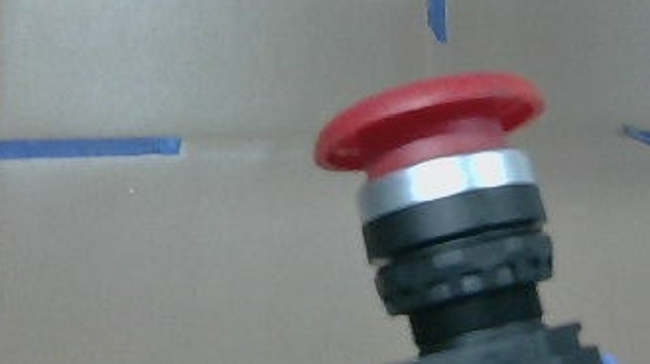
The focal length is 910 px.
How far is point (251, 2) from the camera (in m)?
0.493
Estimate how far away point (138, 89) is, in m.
0.478
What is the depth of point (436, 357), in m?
0.140
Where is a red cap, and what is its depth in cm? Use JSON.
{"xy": [422, 121], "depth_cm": 15.6}
